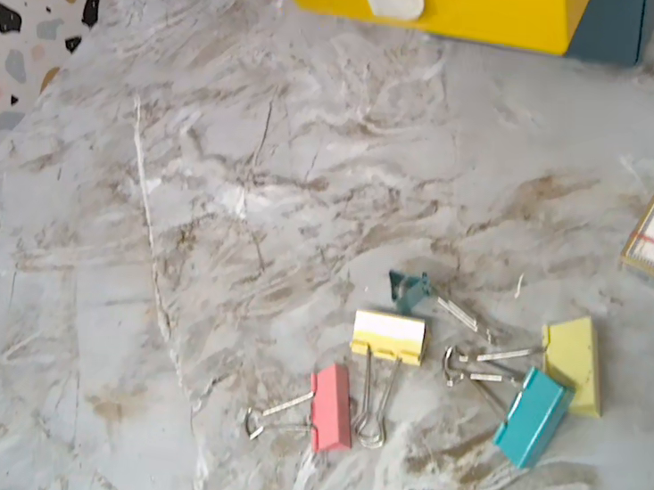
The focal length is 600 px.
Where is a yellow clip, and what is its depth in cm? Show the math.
Pixel: (570, 341)
Edge pixels: (568, 322), (573, 412)
Apparent size = √((573 − 568)² + (412 − 322)²) = 90 px
True size ≈ 5.1 cm
Distance from the camera = focal length × true size / apparent size = 600 × 5.1 / 90 = 34.0 cm
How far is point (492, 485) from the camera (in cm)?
35.8
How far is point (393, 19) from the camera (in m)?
0.34
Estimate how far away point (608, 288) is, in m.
0.39
